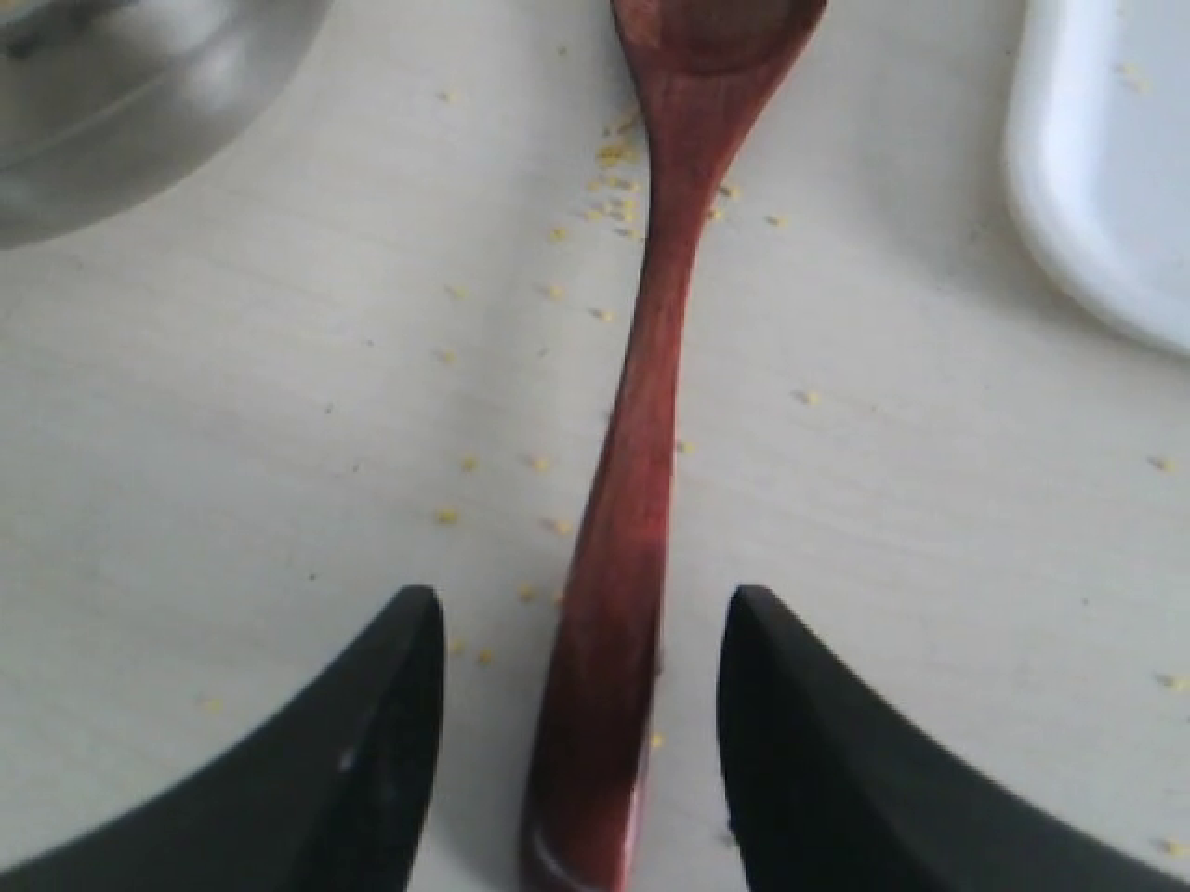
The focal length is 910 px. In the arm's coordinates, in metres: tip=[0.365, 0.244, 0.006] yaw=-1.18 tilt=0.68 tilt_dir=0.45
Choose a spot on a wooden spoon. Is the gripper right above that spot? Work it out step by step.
Wooden spoon: at (631, 465)
Spot straight below the gripper: (588, 654)
Offset right in the image: about 0.005 m
Offset up in the image: about 0.029 m
Image right, in the arm's axes = (cos(yaw), sin(yaw)) = (cos(-1.18), sin(-1.18)) = (0.381, -0.925)
Image up, in the arm's axes = (-sin(yaw), cos(yaw)) = (0.925, 0.381)
Move = offset right * image right + offset up * image up = 0.005 * (0.381, -0.925) + 0.029 * (0.925, 0.381) = (0.029, 0.006) m
New position = tip + move = (0.365, 0.244) + (0.029, 0.006) = (0.394, 0.250) m
Distance to move = sqrt(0.029^2 + 0.006^2) = 0.030 m
Lined up (within 0.02 m)? 0.030 >= 0.02, so no
